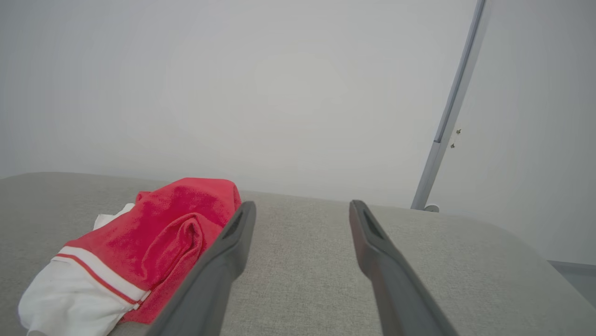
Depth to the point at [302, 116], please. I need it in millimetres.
552mm
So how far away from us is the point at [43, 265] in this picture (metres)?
0.260m
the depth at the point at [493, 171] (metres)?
0.621m
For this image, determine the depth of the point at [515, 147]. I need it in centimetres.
58.4cm
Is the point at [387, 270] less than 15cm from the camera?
yes
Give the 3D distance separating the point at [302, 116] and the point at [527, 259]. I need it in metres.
0.486m
